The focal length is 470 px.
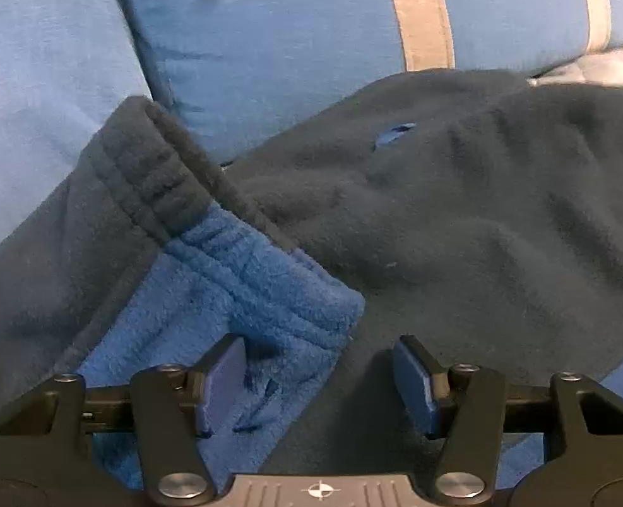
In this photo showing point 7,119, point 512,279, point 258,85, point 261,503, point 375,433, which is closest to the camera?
point 261,503

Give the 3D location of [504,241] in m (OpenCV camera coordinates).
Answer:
(0.068, -0.004, 0.156)

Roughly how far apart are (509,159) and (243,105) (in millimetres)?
170

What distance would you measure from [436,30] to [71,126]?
0.246 metres

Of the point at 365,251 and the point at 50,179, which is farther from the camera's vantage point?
the point at 50,179

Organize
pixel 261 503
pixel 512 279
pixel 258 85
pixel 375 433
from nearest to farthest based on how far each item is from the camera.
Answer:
pixel 261 503 < pixel 375 433 < pixel 512 279 < pixel 258 85

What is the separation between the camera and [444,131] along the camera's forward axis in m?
0.189

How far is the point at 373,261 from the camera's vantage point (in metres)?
0.157

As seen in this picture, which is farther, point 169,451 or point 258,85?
point 258,85

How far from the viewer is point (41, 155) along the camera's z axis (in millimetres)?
235

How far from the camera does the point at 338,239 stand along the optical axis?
162 millimetres

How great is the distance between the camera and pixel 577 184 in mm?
170

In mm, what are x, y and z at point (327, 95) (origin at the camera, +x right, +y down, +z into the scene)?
(10, -101, 291)

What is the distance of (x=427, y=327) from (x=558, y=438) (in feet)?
0.228

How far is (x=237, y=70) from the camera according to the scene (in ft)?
0.892

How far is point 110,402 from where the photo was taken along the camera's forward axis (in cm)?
8.7

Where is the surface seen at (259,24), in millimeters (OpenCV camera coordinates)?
(-33, -140, 263)

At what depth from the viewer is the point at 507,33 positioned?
31.1 cm

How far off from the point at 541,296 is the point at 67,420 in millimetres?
138

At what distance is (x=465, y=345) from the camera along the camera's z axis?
0.133m

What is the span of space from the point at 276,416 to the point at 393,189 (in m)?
0.095

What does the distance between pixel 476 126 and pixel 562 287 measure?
0.083 m

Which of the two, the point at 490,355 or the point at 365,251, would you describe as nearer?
the point at 490,355
